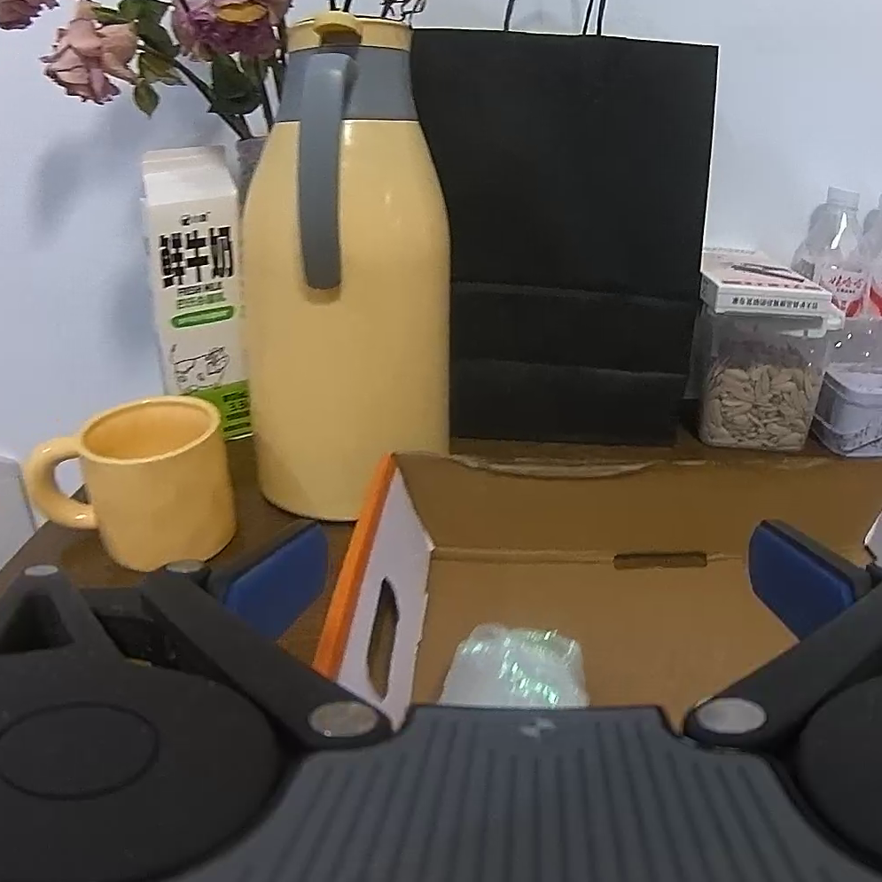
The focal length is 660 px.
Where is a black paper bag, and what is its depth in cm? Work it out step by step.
Location: (570, 148)
Opposite edges: (552, 439), (565, 35)
Size in the image = √((565 − 552)² + (439 − 35)²) = 404 px
Real size ≈ 32.3 cm
Depth = focal length × real size ÷ size in the image = 660 × 32.3 ÷ 404 = 52.8 cm
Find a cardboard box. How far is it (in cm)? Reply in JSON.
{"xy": [620, 556], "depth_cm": 38.9}
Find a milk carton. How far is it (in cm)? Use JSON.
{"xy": [191, 196], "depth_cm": 42.7}
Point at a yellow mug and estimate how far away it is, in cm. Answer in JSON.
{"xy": [136, 504], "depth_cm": 31.5}
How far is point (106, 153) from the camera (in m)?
0.57
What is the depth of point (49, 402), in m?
0.66
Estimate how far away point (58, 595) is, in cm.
7.1
